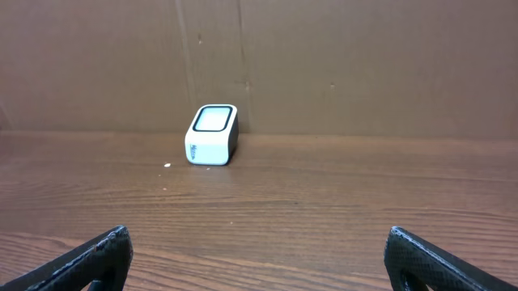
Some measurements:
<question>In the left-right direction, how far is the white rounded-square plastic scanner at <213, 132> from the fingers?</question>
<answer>Left 8.9cm</answer>
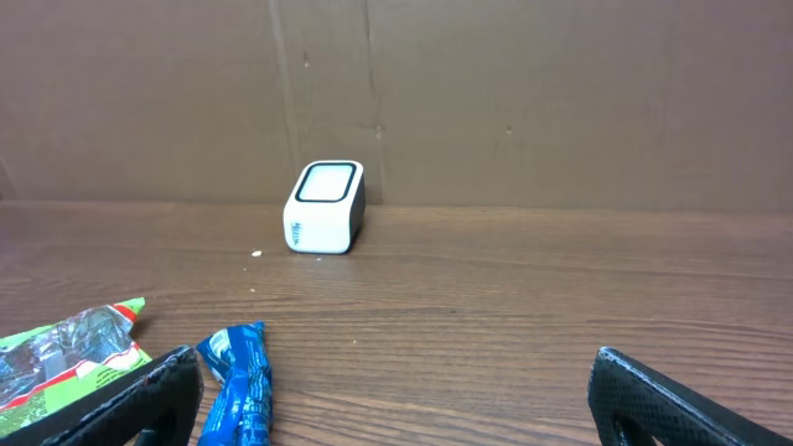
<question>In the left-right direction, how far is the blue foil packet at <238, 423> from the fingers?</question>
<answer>Left 9.7cm</answer>
